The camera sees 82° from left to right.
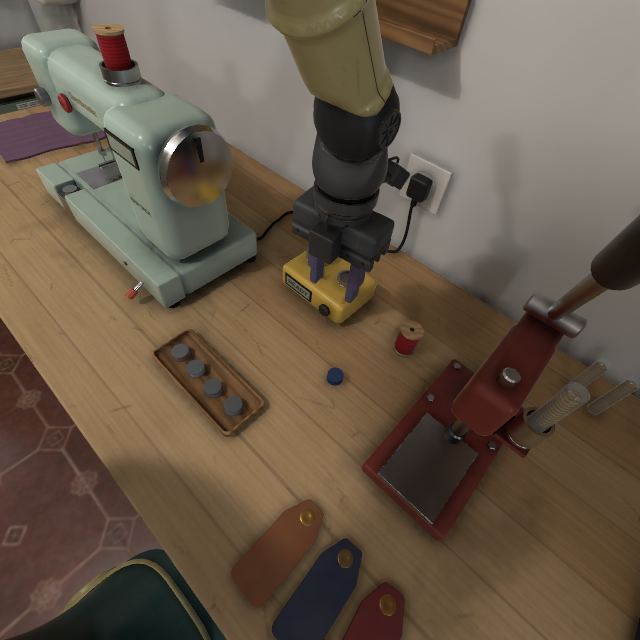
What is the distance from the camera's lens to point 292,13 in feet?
0.71

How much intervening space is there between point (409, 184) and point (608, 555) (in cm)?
58.9

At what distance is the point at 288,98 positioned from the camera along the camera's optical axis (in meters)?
0.77

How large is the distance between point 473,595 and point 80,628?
73.1cm

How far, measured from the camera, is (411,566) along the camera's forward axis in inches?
16.44

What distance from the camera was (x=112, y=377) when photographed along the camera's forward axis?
529 mm

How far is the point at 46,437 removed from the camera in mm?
1296

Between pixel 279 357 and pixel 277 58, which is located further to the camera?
pixel 277 58

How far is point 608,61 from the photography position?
0.42 meters

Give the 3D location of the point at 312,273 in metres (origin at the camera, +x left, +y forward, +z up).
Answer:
(0.010, 0.508, 0.064)

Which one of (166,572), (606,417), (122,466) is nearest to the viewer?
(122,466)

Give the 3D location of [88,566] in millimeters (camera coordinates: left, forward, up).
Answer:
(678, 1082, -722)

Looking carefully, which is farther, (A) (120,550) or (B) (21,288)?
(A) (120,550)

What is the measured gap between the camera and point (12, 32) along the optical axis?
140.8 centimetres

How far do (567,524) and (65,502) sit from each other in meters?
1.37

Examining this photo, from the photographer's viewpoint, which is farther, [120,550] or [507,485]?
[120,550]

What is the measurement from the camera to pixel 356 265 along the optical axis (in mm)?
426

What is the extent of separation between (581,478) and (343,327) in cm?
39.1

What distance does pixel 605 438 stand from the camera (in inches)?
21.10

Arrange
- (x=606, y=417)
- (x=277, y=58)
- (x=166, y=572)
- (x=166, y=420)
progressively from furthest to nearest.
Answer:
(x=166, y=572) > (x=277, y=58) > (x=606, y=417) > (x=166, y=420)

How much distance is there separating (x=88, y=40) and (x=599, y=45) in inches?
27.55

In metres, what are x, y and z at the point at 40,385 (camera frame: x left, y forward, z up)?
(1.069, 1.412, -0.251)

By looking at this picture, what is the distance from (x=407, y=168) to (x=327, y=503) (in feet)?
1.83
